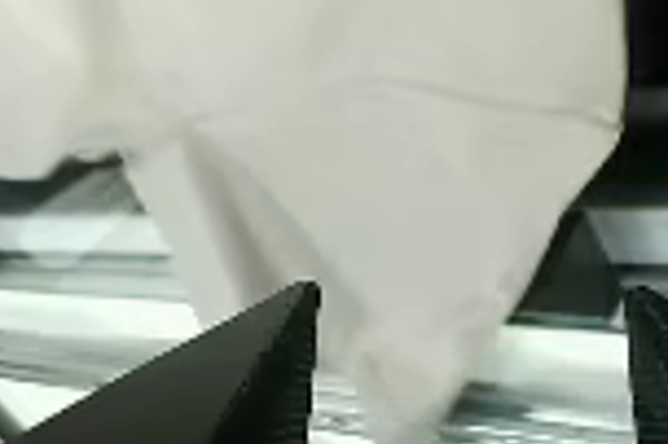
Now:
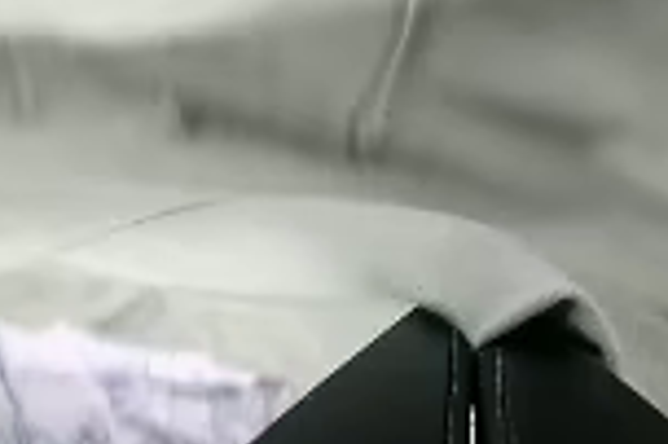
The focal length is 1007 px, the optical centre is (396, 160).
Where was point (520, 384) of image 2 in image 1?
on the gripper
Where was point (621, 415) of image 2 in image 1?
on the gripper
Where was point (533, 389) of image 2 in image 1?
on the gripper
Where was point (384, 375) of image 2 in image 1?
on the gripper
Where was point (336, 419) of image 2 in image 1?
on the gripper
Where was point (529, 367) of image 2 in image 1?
on the gripper
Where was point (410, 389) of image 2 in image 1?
on the gripper
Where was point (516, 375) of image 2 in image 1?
on the gripper
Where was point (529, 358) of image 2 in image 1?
on the gripper
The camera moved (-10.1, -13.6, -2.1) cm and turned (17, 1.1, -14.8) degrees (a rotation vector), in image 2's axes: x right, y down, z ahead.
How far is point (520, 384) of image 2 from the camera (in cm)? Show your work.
Same point in image 1: it moves with the camera, so can't triangulate
Estimated depth ≈ 12.4 cm
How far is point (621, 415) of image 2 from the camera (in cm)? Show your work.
Same point in image 1: it moves with the camera, so can't triangulate
Estimated depth ≈ 11.2 cm
